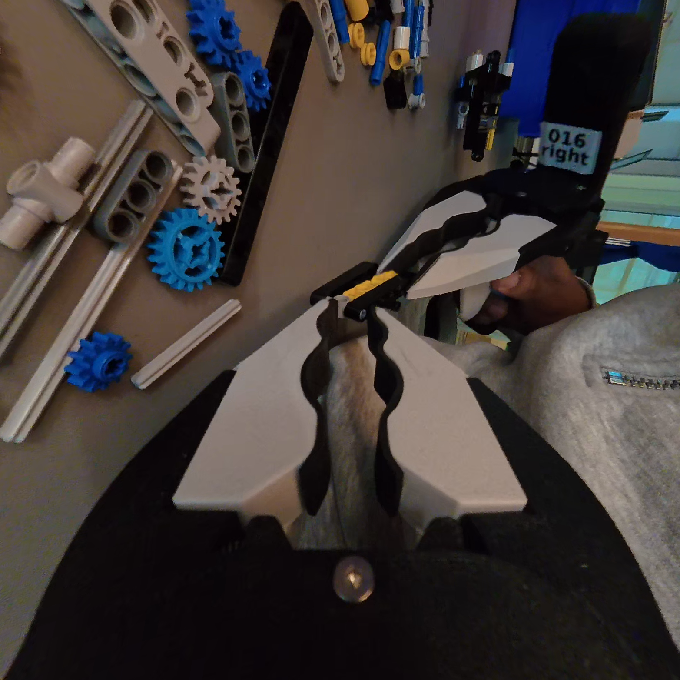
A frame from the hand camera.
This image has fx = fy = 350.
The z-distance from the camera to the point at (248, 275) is 0.125m.
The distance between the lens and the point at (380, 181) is 0.191m.
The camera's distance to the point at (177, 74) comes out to 0.080m.
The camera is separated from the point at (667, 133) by 4.448m.
